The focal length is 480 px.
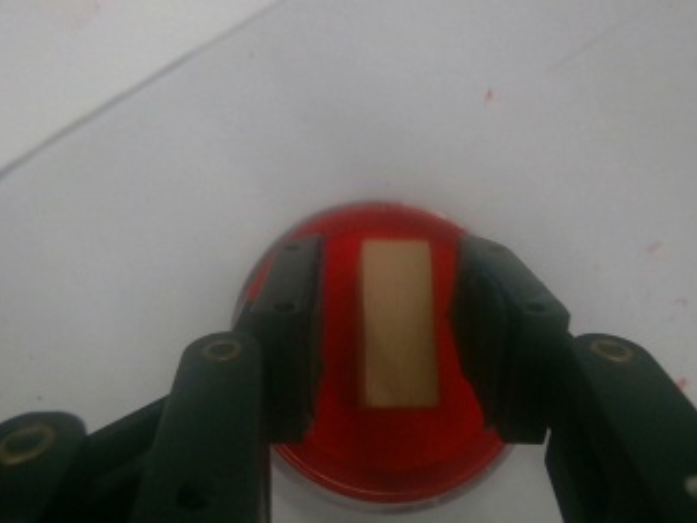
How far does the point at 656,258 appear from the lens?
149 mm

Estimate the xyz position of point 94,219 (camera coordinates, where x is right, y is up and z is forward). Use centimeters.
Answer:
(-7.5, 1.3, 14.0)

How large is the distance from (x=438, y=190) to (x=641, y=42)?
10.4 centimetres

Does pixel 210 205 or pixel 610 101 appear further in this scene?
pixel 610 101

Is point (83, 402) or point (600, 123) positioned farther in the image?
point (600, 123)

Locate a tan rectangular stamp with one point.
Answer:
[399,323]

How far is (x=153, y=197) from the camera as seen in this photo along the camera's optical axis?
14.3 centimetres

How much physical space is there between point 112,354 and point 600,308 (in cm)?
14.2

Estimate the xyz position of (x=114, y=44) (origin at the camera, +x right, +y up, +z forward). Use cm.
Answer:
(-7.9, 7.3, 15.9)

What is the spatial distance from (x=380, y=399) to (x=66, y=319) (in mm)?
91

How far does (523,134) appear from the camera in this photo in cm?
16.0

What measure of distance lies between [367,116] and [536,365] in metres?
0.109

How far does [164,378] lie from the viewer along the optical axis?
0.420 ft

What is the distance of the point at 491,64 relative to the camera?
0.168m

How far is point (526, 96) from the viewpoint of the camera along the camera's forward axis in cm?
16.4

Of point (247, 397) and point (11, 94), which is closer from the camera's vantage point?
point (247, 397)

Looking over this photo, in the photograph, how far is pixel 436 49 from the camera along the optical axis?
0.168 m

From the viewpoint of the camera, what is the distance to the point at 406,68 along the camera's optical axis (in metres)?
0.164
